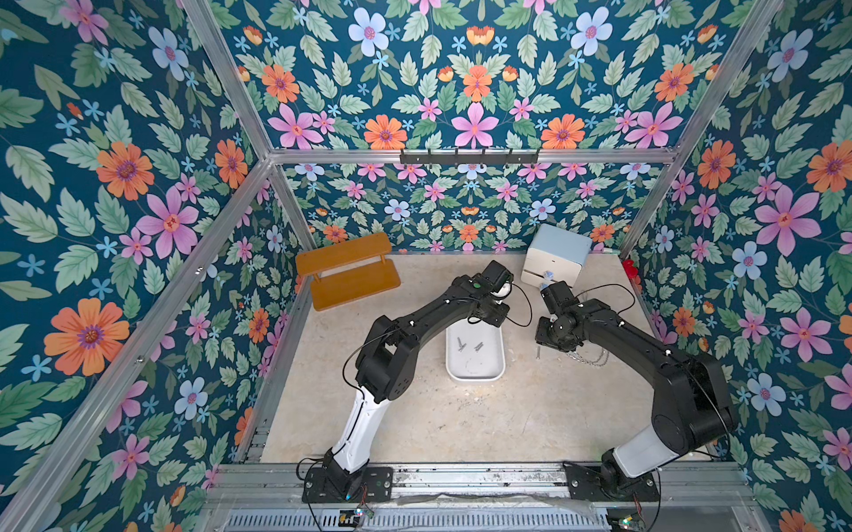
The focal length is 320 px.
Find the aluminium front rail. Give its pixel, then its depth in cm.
(459, 498), 73.2 cm
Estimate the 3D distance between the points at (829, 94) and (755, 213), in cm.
23.4
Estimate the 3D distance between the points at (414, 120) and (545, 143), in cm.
38.0
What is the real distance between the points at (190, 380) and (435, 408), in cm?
56.5
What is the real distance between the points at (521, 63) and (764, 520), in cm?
117.2
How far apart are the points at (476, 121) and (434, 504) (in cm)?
95.7
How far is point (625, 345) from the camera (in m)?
0.549
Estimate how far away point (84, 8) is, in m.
0.505
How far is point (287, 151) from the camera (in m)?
0.954
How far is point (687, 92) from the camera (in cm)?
83.7
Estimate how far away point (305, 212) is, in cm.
112.4
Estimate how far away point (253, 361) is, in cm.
91.8
